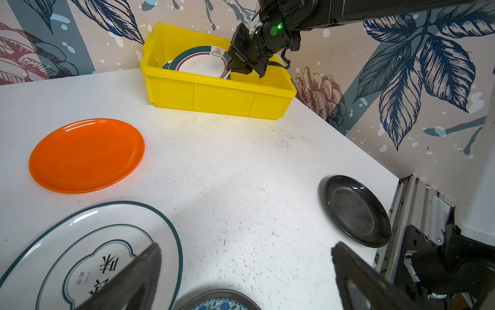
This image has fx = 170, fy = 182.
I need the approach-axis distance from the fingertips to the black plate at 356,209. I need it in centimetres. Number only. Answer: 23.1
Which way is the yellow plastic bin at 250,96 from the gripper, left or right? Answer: right
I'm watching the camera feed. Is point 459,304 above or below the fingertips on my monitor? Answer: below
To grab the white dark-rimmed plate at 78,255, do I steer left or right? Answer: left
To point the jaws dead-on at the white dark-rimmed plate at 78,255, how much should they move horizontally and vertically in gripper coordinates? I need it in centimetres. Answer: left: 21.4, down: 12.2
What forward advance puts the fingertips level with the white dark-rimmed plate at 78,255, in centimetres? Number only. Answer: 7.9
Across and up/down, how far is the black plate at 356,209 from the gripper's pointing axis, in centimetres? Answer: right: 24.8, down: 19.7
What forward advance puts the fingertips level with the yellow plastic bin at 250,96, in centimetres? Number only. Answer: 38.3
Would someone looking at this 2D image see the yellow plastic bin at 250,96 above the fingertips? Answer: yes
